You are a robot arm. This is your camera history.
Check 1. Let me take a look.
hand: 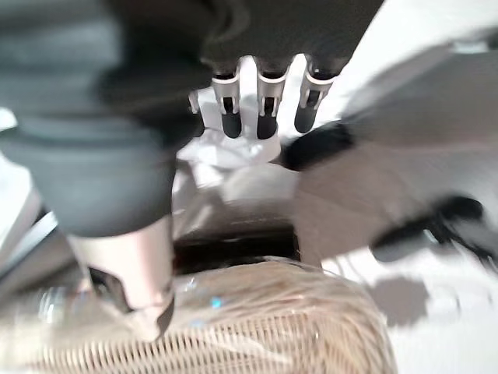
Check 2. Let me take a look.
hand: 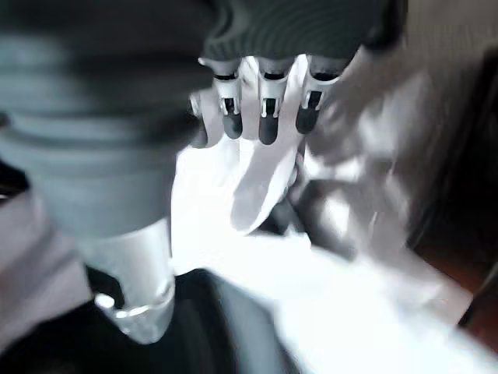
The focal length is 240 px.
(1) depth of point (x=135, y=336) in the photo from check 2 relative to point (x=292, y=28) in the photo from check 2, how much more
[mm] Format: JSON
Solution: {"answer_mm": 29}
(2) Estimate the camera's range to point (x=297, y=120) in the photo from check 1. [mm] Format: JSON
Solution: {"answer_mm": 171}
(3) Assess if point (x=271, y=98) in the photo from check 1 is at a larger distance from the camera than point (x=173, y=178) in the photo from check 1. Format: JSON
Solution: {"answer": true}
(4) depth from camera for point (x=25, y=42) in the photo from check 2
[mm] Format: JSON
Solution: {"answer_mm": 38}
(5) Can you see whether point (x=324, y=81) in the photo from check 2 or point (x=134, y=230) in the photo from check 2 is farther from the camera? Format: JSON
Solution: {"answer": "point (x=324, y=81) in the photo from check 2"}
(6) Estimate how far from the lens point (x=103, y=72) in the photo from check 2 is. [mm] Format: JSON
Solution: {"answer_mm": 44}
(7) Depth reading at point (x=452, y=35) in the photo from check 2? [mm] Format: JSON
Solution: {"answer_mm": 203}
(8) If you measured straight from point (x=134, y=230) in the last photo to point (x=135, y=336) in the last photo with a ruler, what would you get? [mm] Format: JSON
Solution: {"answer_mm": 48}
